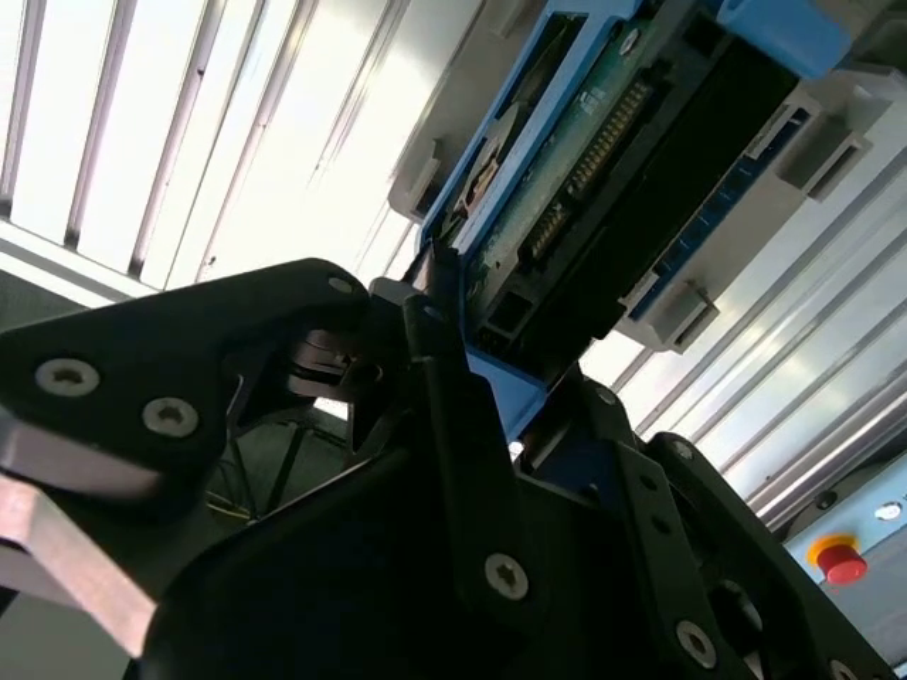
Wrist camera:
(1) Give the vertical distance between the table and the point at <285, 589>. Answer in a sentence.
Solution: Its height is 0.289 metres.
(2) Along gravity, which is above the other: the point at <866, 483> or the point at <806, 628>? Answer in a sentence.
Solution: It's the point at <806, 628>.
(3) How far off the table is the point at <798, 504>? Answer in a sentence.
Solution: It's 0.000 metres up.
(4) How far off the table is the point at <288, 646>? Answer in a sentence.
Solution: Its height is 0.295 metres.
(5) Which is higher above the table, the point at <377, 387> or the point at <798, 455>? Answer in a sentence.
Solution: The point at <377, 387> is higher.
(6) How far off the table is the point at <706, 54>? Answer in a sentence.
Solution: It's 0.217 metres up.
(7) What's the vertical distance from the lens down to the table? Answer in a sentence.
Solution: The camera is at 0.326 metres.
